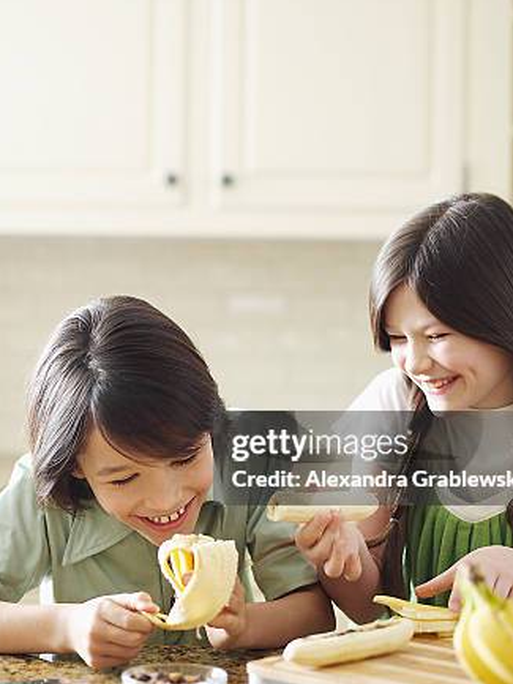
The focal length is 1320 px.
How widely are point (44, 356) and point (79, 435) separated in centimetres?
12

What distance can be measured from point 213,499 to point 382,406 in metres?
0.27

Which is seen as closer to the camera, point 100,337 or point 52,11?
point 100,337

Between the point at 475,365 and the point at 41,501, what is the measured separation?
46cm

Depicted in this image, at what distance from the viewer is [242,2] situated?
9.30ft

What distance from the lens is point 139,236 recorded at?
9.50 ft

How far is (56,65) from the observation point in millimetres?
2828

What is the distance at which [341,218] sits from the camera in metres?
2.87

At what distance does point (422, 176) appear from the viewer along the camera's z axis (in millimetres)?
2867

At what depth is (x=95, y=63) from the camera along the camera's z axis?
283 centimetres

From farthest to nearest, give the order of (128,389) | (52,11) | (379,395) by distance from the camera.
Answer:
1. (52,11)
2. (379,395)
3. (128,389)

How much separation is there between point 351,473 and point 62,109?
5.59 ft

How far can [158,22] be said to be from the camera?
2.83 metres

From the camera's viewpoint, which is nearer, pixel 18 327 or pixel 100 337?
pixel 100 337

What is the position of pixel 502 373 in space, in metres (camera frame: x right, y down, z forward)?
(0.26, 0.03, 1.39)

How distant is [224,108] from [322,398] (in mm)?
777

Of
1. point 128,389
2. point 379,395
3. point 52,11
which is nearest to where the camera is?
point 128,389

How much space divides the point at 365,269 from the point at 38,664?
2.10 metres

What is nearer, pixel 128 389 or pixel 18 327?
pixel 128 389

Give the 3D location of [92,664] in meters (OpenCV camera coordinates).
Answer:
(-0.14, 0.28, 1.16)

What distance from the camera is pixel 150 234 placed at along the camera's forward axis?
9.43ft

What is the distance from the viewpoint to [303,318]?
322 centimetres

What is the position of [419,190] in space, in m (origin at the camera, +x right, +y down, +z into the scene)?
(0.35, -0.33, 2.87)
